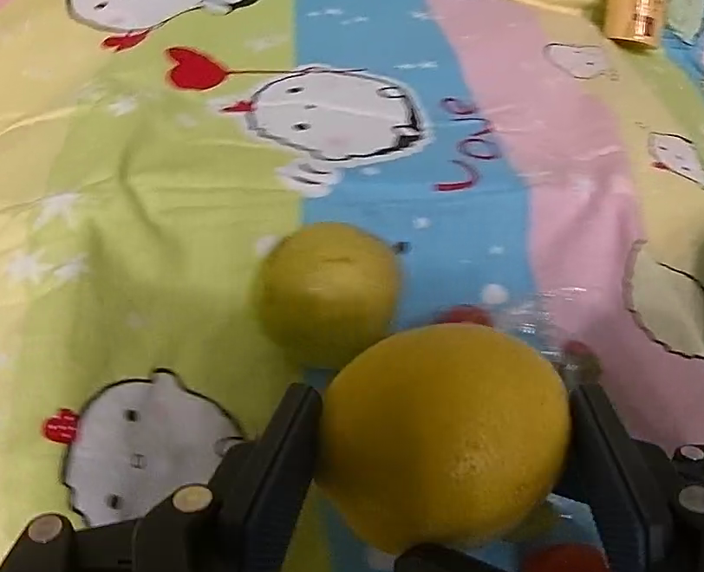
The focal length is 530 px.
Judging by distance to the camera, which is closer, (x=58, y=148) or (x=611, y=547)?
(x=611, y=547)

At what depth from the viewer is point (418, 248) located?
25.0cm

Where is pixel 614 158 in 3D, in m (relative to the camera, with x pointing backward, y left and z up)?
(-0.311, -0.170, 0.084)

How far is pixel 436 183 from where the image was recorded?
0.259 metres

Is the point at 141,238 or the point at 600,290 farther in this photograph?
the point at 600,290

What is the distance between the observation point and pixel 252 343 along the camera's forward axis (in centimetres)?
21.6

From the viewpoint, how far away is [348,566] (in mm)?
172

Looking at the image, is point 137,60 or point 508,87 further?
point 508,87

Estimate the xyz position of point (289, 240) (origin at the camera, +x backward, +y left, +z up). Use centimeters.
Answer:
(-19.7, 2.4, 1.7)

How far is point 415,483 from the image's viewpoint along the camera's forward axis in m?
0.093

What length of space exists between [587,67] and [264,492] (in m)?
0.480

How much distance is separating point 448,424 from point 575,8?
0.618 metres

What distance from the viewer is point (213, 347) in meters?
0.211

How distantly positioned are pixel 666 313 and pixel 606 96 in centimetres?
25.8

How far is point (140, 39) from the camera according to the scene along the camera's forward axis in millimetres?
304

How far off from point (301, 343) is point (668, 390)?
17.5 centimetres

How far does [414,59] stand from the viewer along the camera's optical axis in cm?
35.4
